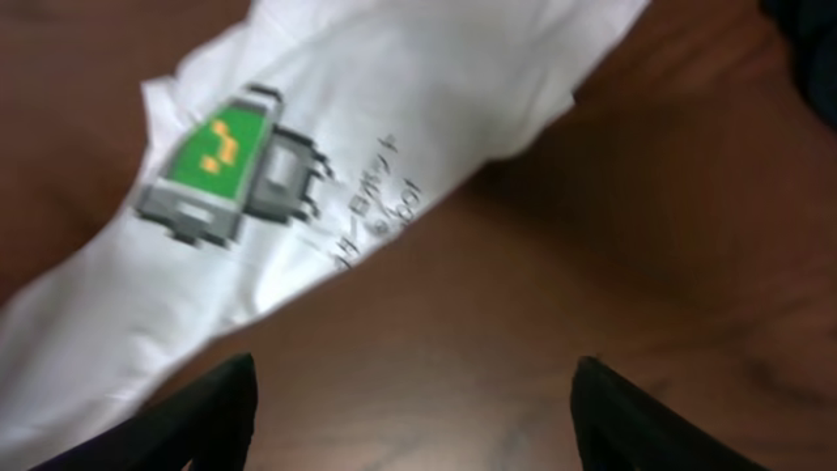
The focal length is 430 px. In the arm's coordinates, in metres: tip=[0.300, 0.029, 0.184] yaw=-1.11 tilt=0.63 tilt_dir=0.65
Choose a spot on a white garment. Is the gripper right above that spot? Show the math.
White garment: pixel (425, 84)
Going straight down, the gripper lands at: (455, 340)
Error right in the image ≈ -0.019 m
Error up in the image ≈ 0.186 m
Image right, in the arm's axes = (cos(yaw), sin(yaw)) = (cos(-1.11), sin(-1.11)) = (0.445, -0.896)
Image up, in the arm's axes = (-sin(yaw), cos(yaw)) = (0.896, 0.445)
Move = error right · image right + error up · image up = -0.019 · (0.445, -0.896) + 0.186 · (0.896, 0.445) = (0.158, 0.100) m
Goal = tip + move = (0.300, 0.029) + (0.158, 0.100) = (0.458, 0.129) m
Distance to move = √(0.158² + 0.100²) = 0.187 m
Lined up (within 0.02 m)? 0.187 ≥ 0.02, so no
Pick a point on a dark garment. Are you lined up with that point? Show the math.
Dark garment: pixel (812, 63)
Going straight down, the gripper lands at: (455, 340)
Error right in the image ≈ 0.232 m
Error up in the image ≈ 0.176 m
Image right, in the arm's axes = (cos(yaw), sin(yaw)) = (cos(-1.11), sin(-1.11)) = (0.445, -0.896)
Image up, in the arm's axes = (-sin(yaw), cos(yaw)) = (0.896, 0.445)
Move = error right · image right + error up · image up = 0.232 · (0.445, -0.896) + 0.176 · (0.896, 0.445) = (0.261, -0.130) m
Goal = tip + move = (0.300, 0.029) + (0.261, -0.130) = (0.561, -0.101) m
Distance to move = √(0.261² + (-0.130)²) = 0.292 m
Lined up (within 0.02 m)? 0.292 ≥ 0.02, so no
